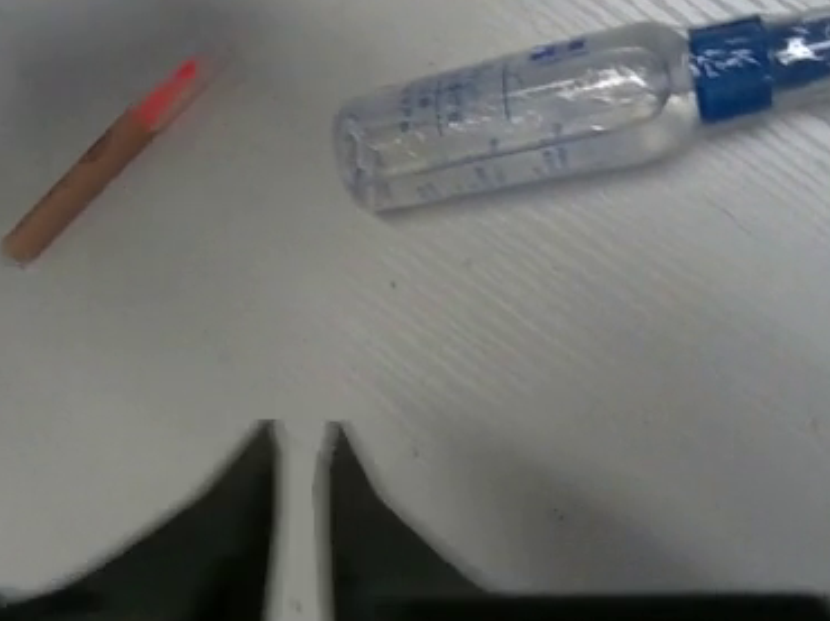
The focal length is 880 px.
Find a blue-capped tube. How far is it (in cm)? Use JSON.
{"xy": [611, 99], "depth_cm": 20.8}
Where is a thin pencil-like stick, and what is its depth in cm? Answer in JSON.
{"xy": [146, 117], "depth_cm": 29.1}
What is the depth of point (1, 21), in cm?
31.4
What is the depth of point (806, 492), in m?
0.226
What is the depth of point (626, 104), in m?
0.207
